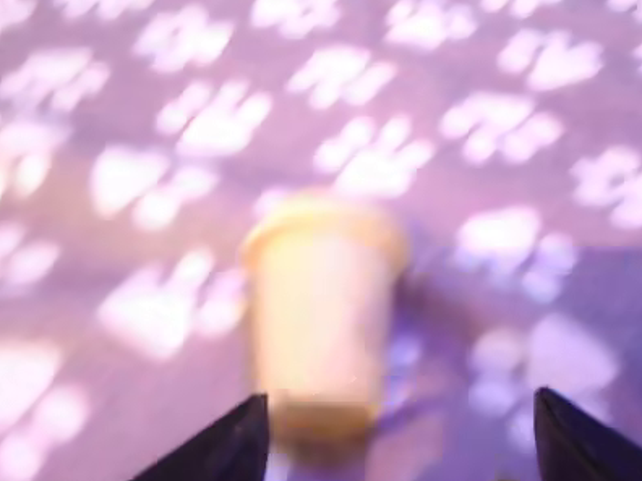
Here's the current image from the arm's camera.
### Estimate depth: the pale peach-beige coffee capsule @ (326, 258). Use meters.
0.154 meters

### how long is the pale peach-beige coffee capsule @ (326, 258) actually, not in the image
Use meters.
0.053 meters

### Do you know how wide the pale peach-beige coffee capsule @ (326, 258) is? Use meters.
0.031 meters

